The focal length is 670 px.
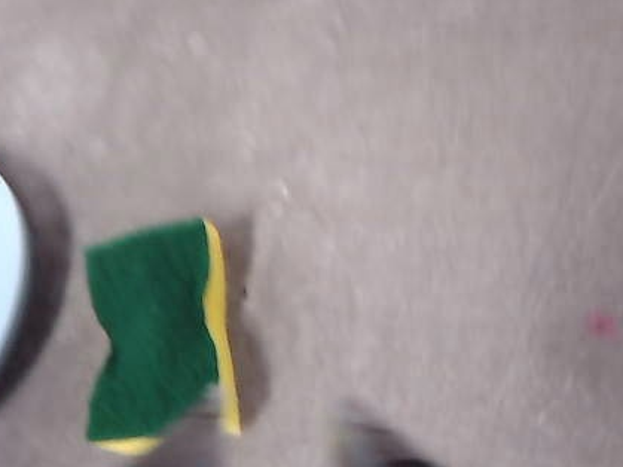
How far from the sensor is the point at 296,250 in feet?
1.067

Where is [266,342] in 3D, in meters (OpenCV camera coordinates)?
(-0.021, 0.052, 0.312)

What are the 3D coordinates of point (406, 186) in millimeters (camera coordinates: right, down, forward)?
(44, -22, 319)

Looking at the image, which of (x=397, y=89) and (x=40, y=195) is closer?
(x=397, y=89)

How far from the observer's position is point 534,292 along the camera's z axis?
0.924ft

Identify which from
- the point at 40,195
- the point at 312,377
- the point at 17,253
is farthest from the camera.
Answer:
the point at 40,195

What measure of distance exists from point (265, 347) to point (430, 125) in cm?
13.2

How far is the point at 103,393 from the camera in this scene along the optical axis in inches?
11.66

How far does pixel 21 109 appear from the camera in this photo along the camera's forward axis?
0.429 metres

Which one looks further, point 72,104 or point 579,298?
point 72,104

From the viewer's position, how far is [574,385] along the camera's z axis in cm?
26.3

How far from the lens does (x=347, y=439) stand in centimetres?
11.6

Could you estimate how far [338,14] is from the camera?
37.2 cm

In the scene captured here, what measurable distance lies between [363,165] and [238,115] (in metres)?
0.081

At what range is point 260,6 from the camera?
0.393 meters

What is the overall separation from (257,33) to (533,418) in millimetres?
251

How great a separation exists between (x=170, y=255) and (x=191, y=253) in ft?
0.036

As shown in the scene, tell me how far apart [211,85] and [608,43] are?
0.201 m

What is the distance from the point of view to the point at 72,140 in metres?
0.404

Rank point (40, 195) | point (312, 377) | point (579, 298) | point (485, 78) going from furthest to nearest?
point (40, 195), point (485, 78), point (312, 377), point (579, 298)

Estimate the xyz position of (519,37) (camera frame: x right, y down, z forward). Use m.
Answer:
(0.098, -0.092, 0.329)

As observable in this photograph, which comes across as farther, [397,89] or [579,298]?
[397,89]

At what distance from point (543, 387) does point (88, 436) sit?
0.639 feet
